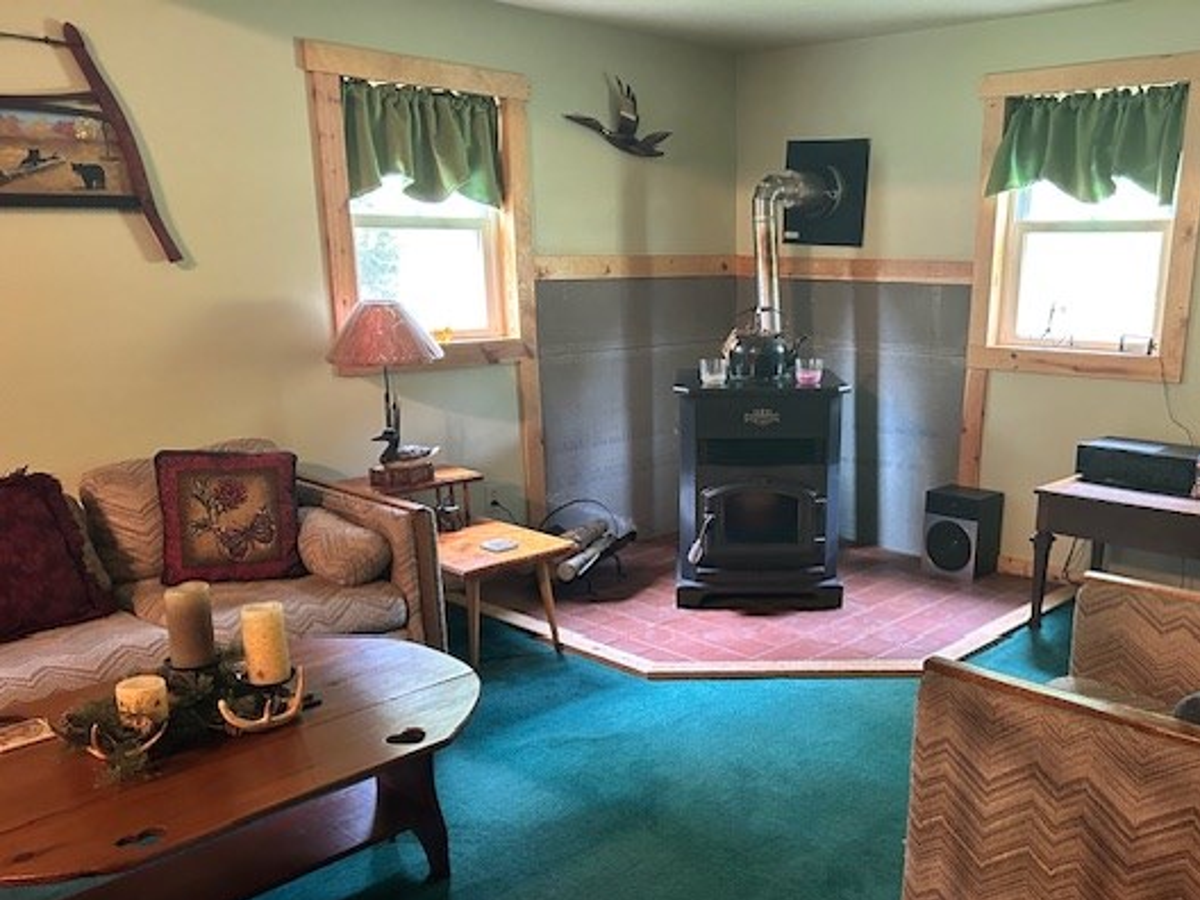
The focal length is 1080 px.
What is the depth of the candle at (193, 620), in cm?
229.9
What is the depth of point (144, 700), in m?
2.125
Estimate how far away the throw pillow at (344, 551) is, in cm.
341.6
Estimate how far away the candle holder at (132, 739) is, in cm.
210.2
